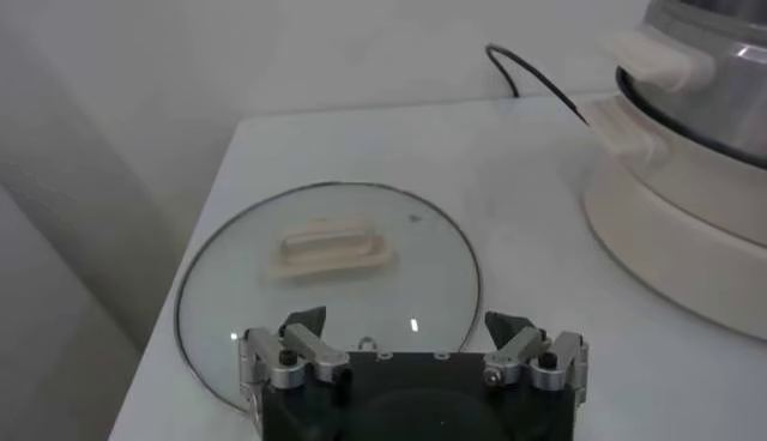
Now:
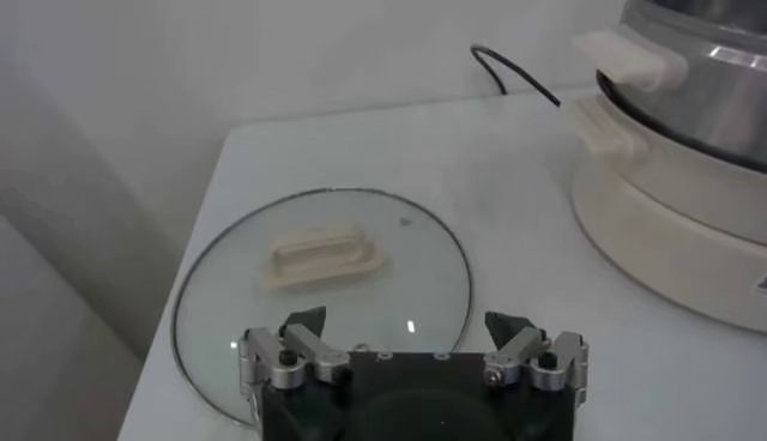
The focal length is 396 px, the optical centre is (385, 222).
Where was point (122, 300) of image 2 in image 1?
[124, 288]
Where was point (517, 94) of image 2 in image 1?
[530, 96]
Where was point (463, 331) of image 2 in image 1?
[471, 329]
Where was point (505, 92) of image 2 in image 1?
[517, 95]
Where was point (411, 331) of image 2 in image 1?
[414, 329]
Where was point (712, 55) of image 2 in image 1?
[740, 55]
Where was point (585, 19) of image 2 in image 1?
[602, 24]
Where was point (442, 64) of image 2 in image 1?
[456, 63]
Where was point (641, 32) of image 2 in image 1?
[666, 32]
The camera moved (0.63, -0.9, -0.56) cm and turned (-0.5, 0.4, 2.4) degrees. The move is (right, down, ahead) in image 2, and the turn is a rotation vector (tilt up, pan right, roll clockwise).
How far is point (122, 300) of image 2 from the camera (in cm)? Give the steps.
In image 1: (124, 288)
Lens distortion: small
With the camera's turn undone = (124, 288) rotated by (0.5, -0.4, -2.4) degrees = (123, 296)
Disparity in y = 296 - 300 = -4 px, too small to triangulate
Depth by eye ~ 81.8 cm
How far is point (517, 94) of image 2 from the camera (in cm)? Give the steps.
In image 1: (530, 96)
Lens distortion: small
With the camera's turn undone = (530, 96) rotated by (0.5, -0.4, -2.4) degrees = (522, 87)
Disparity in y = 87 - 94 = -7 px, too small to triangulate
Depth by eye ~ 66.3 cm
